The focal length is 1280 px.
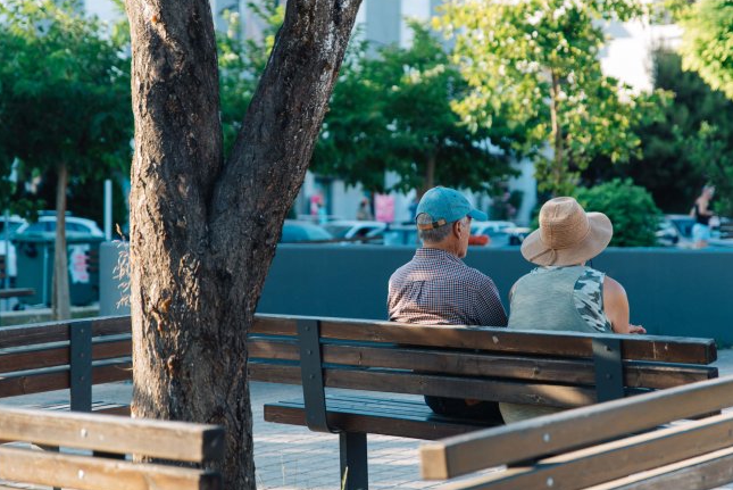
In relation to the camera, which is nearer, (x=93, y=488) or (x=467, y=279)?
(x=93, y=488)

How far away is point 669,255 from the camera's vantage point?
12071mm

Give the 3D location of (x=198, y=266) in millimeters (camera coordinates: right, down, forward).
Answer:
(-630, 81, 4805)

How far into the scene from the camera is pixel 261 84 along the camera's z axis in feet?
16.4

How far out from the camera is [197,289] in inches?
189

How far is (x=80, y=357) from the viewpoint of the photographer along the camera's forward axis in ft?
20.6

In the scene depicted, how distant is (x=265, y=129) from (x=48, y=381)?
198 cm

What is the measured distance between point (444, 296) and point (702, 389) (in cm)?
171

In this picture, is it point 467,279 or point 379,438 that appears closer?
point 467,279

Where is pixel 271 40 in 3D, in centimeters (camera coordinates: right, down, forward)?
(-168, -360, 2249)

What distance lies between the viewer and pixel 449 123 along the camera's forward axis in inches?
1039

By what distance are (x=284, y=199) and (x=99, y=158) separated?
11.0m

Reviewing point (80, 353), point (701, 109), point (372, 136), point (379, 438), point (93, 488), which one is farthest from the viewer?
point (701, 109)

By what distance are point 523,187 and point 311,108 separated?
51669 mm

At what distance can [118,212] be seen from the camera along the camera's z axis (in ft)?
97.6

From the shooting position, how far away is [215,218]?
487cm

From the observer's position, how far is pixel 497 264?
39.5 ft

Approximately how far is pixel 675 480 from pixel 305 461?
400 centimetres

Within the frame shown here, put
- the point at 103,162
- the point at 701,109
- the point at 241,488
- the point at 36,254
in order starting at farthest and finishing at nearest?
1. the point at 701,109
2. the point at 36,254
3. the point at 103,162
4. the point at 241,488

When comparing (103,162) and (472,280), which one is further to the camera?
(103,162)

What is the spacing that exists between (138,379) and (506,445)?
202 cm

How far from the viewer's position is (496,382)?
5175 mm

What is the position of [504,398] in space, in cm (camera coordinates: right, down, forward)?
(55, 62, 514)
